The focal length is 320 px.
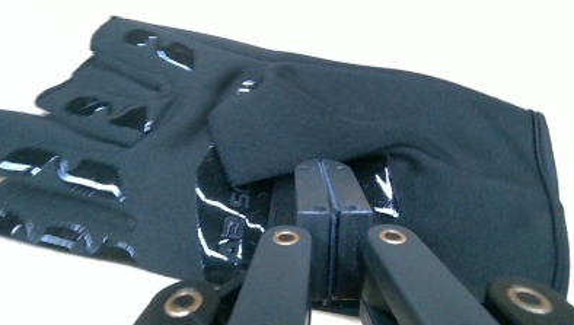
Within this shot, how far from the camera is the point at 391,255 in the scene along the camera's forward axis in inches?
2.53

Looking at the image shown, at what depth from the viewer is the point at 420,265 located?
61 mm

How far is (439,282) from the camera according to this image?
0.06 metres

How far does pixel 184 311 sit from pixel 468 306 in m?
0.05

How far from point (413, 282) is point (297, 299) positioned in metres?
0.02

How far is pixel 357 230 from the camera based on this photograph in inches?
3.06

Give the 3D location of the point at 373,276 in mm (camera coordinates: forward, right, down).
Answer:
(66, 18, 24)

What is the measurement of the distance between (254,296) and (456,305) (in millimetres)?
33

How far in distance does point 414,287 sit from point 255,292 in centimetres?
2.8

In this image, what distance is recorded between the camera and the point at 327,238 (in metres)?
0.08

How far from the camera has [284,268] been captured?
0.06 metres

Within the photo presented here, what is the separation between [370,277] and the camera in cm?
7.2

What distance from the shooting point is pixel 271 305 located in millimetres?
52

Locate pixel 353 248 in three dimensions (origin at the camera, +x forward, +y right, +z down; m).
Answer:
(0.078, 0.016, 0.021)
